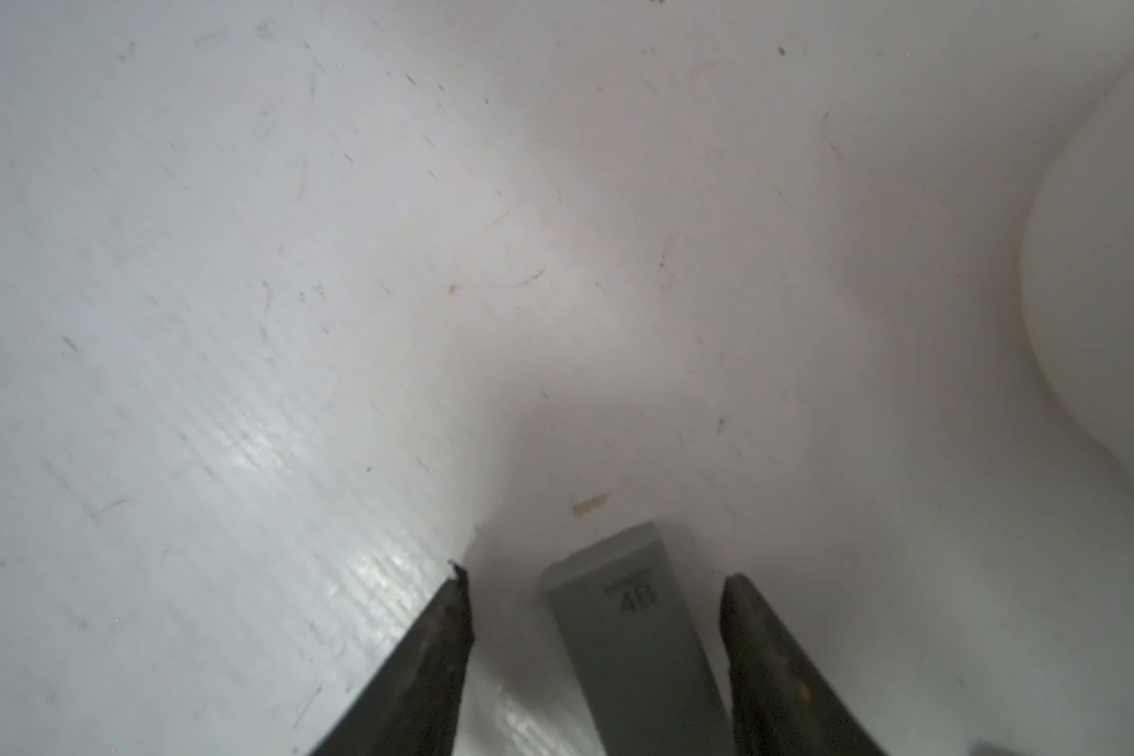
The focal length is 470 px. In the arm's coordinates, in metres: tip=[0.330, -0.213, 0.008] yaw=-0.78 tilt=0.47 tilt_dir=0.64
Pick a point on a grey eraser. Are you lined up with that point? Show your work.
Grey eraser: at (631, 618)
Going straight down, the gripper lands at: (591, 597)
Gap right in the picture: about 0.006 m
Gap up in the picture: about 0.002 m
Picture right, in the arm's axes = (cos(yaw), sin(yaw)) = (cos(-0.78), sin(-0.78)) = (0.711, -0.703)
Picture up, in the arm's axes = (-sin(yaw), cos(yaw)) = (0.703, 0.711)
Move = gap right * picture right + gap up * picture up = 0.006 * (0.711, -0.703) + 0.002 * (0.703, 0.711) = (0.006, -0.003) m
Target = tip + move = (0.330, -0.213) + (0.006, -0.003) = (0.336, -0.216) m
Distance to move = sqrt(0.006^2 + (-0.003)^2) = 0.007 m
Lined up (within 0.02 m)? 0.007 < 0.02, so yes
